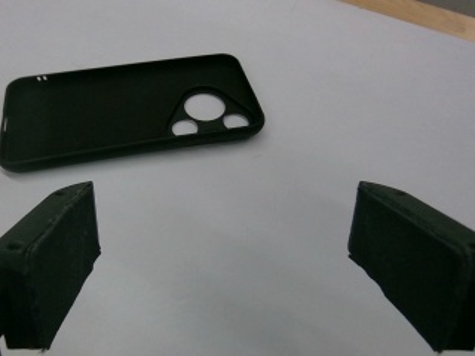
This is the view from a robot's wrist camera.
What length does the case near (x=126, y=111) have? 17.3 cm
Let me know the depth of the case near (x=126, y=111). 22.3 cm
